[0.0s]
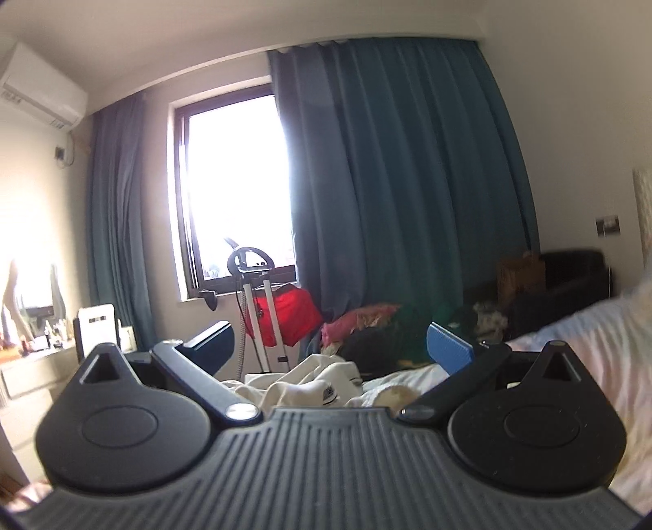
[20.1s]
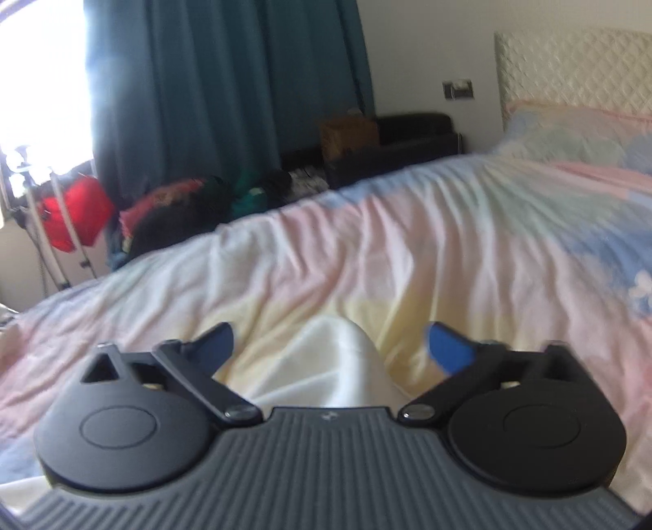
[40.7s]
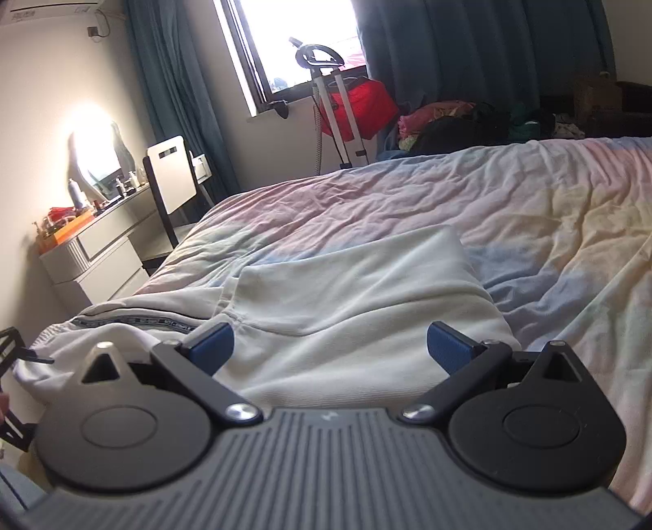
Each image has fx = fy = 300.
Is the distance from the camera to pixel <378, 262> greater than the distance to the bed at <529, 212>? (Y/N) N
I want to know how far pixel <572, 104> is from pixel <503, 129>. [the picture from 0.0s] ~67 cm
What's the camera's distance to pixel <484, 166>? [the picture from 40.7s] ~57 cm
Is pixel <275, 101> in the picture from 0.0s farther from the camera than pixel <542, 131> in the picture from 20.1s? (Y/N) Y
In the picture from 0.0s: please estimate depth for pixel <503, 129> ~174 cm
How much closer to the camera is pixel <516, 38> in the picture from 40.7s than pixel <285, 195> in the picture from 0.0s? 80 cm
